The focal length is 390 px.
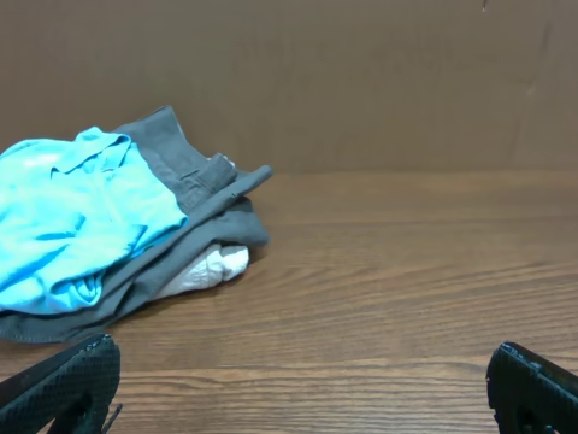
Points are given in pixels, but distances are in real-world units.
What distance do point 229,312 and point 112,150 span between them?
23.3cm

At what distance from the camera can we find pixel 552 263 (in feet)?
1.317

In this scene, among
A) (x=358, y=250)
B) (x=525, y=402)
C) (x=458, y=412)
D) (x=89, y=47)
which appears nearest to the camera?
(x=525, y=402)

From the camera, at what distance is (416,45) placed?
0.521 meters

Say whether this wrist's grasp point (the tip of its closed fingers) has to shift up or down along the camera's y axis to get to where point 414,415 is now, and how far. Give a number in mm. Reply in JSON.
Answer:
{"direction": "down", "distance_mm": 100}

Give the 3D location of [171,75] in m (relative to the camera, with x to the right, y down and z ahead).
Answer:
(-0.159, -0.193, 0.539)

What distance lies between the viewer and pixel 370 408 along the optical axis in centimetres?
26.4

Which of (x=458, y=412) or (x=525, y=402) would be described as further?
(x=458, y=412)

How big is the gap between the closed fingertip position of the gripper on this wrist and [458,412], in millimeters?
221

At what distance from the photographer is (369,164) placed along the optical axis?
615 millimetres

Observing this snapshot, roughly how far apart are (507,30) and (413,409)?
505 millimetres

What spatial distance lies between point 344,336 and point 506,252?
227mm

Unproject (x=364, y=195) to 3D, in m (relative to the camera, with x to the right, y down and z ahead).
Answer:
(0.105, -0.029, 0.542)

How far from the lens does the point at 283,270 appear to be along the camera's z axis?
0.399 m

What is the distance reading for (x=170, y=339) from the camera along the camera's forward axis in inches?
12.66

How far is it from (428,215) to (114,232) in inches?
14.27

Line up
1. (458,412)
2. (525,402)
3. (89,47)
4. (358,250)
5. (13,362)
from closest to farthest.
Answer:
(525,402) < (458,412) < (13,362) < (358,250) < (89,47)

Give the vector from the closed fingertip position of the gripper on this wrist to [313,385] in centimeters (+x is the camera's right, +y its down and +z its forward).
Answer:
(1.5, 8.8, 18.6)

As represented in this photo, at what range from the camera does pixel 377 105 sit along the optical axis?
22.25 inches

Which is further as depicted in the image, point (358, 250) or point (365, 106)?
point (365, 106)

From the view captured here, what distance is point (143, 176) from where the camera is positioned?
0.412 meters

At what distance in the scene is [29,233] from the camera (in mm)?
317

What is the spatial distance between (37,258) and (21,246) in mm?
21

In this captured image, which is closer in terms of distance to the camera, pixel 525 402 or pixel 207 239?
pixel 525 402

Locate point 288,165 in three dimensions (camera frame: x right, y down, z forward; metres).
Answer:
(0.000, -0.080, 0.614)

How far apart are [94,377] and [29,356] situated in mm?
284

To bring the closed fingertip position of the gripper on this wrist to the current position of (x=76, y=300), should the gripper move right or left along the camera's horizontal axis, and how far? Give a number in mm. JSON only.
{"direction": "left", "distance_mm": 162}
